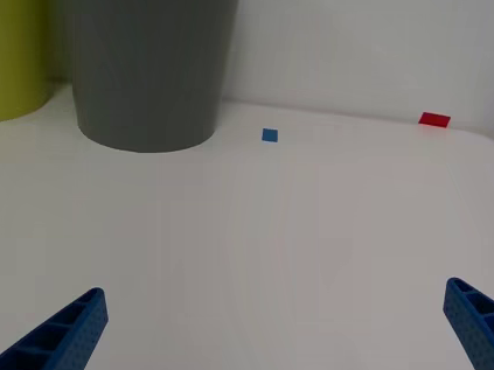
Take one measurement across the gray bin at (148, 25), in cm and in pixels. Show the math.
Physical span ≈ 17.3 cm
Edges: (56, 18), (228, 44)
Span in the image = √((228 − 56)² + (44 − 18)²) = 174 px
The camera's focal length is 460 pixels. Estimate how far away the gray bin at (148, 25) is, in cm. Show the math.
Distance from the camera = focal length × physical span ÷ span in the image = 460 × 17.3 ÷ 174 = 45.7 cm
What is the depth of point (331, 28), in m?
0.621
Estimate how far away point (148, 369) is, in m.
0.252
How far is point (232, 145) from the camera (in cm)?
52.9
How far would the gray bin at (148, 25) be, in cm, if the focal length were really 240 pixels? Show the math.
Distance from the camera = focal length × physical span ÷ span in the image = 240 × 17.3 ÷ 174 = 23.9 cm
